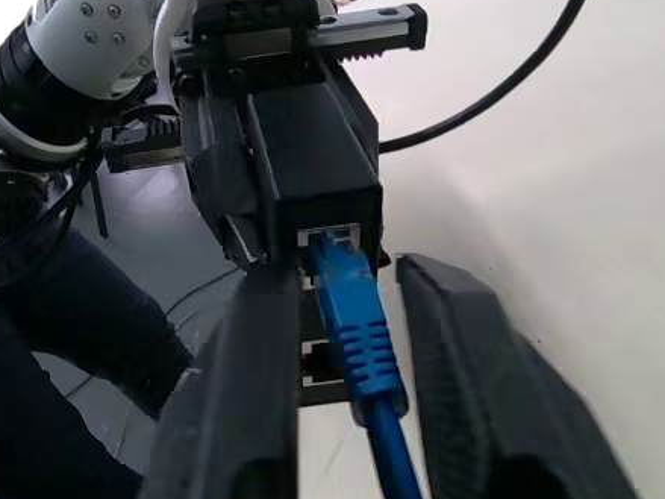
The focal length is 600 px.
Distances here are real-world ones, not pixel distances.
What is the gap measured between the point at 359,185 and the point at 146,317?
2.585 ft

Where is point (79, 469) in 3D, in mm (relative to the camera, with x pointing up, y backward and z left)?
(-273, -729, 314)

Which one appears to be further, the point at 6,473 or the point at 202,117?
the point at 6,473

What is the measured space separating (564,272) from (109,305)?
0.67 metres

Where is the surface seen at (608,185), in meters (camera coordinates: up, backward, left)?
(0.030, -0.285, -0.128)

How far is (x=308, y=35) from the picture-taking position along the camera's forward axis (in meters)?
0.15

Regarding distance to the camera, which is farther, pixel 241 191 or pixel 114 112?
pixel 114 112

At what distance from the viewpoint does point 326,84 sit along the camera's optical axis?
0.14 meters

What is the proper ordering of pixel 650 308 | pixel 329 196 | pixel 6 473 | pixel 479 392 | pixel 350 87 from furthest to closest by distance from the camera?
pixel 6 473 > pixel 650 308 > pixel 350 87 > pixel 329 196 > pixel 479 392

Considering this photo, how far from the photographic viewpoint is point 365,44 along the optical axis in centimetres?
16.1

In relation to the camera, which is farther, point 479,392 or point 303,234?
point 303,234

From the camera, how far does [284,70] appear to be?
0.15 meters

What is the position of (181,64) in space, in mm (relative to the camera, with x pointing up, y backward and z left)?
(48, -150, 39)

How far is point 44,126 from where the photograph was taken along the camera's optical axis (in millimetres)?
268

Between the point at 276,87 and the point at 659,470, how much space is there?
6.34 inches

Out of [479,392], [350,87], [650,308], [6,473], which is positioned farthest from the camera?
[6,473]

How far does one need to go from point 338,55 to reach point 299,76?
0.74 inches

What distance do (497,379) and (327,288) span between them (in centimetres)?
4.0

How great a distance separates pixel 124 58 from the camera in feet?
0.79

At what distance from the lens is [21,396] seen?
0.66 metres

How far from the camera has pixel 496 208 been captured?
30.5cm

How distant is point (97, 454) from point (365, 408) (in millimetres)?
781

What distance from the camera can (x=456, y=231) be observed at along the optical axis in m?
0.30
